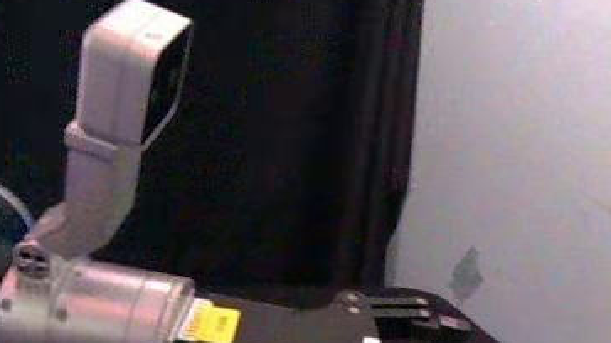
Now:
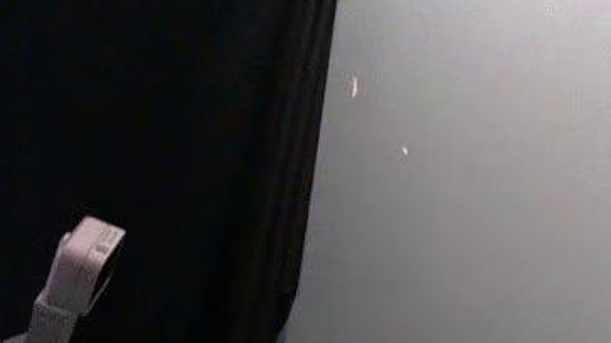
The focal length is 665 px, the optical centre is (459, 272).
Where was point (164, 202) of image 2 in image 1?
[255, 92]
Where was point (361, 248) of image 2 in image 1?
[484, 127]
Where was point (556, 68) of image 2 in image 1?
out of view
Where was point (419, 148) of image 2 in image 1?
out of view
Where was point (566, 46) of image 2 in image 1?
out of view
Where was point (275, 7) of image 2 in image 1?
out of view
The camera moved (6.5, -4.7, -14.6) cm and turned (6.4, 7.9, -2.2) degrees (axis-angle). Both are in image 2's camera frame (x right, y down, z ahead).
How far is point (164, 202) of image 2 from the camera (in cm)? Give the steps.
Same point in image 1: (255, 92)
Lens distortion: small
With the camera's turn undone = (255, 92) rotated by (-6.4, -7.9, 2.2) degrees = (162, 153)
Parallax in y = 153 - 202 = -49 px
Pixels from centre = 153 - 272 = -119 px
Depth = (focal length * move down - pixels from centre * move ahead) / parallax = (665 * (-4.7) - (-119) * (-14.6)) / (-49) = (-3125.5 - 1737.4) / (-49) = -4862.9 / (-49) = 99.2 cm
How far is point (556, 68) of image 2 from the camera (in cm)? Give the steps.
Same point in image 1: out of view, so can't triangulate
Estimated depth ≈ 64.4 cm
